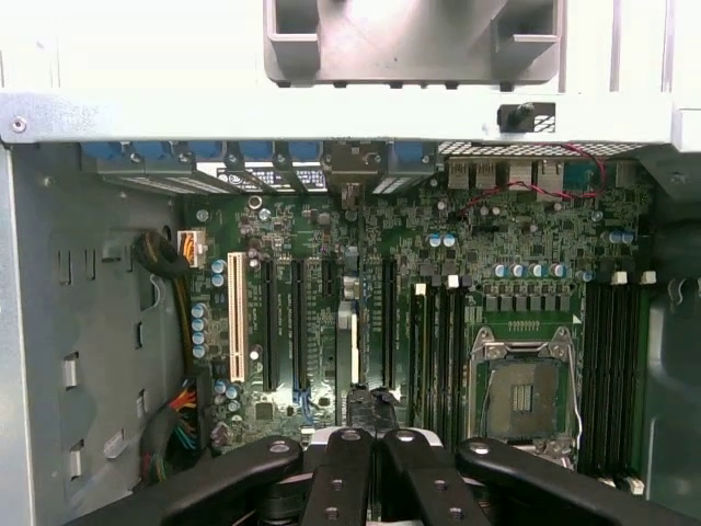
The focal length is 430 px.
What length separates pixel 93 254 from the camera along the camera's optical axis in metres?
0.19

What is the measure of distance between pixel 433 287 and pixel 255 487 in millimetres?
207

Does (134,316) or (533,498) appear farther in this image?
(134,316)

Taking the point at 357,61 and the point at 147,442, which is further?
the point at 357,61

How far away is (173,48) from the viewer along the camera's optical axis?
0.30 metres

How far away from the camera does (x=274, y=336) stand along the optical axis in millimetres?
296

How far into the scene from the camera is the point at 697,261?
263 millimetres

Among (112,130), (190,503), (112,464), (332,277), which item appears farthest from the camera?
(332,277)

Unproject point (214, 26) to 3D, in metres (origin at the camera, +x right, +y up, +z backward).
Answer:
(-0.095, 0.168, -0.298)

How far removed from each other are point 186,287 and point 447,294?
0.18 meters

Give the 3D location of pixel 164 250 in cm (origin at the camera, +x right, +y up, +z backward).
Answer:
(-10.8, 1.0, -25.2)

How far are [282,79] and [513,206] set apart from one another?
183mm

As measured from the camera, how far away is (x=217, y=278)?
0.29 meters

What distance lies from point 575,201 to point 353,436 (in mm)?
259

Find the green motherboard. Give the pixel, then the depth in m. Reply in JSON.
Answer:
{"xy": [438, 274], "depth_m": 0.282}

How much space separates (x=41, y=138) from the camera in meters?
0.14

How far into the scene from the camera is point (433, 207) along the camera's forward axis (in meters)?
0.29

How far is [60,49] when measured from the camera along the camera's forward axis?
0.30 metres
